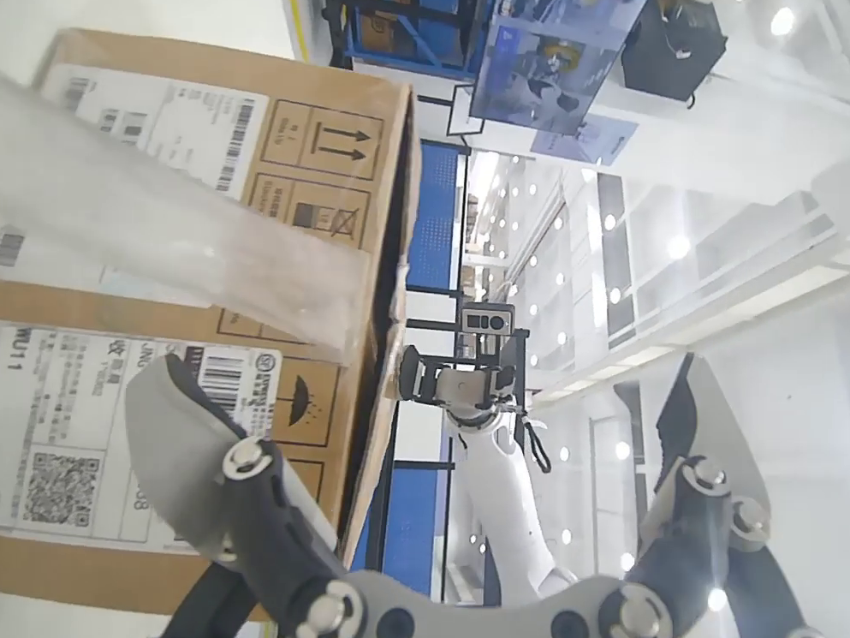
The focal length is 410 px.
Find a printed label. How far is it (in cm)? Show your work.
Location: (43, 435)
Edge pixels: (100, 546), (122, 337)
Apparent size = sqrt((122 - 100)^2 + (546 - 337)^2) = 210 px
Physical size ≈ 7.4 cm
Distance = focal length * physical size / apparent size = 410 * 7.4 / 210 = 14.4 cm
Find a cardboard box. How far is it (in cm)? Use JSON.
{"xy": [313, 146], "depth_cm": 17.8}
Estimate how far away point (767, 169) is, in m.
3.84
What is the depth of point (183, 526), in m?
0.08
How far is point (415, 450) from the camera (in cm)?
312.0
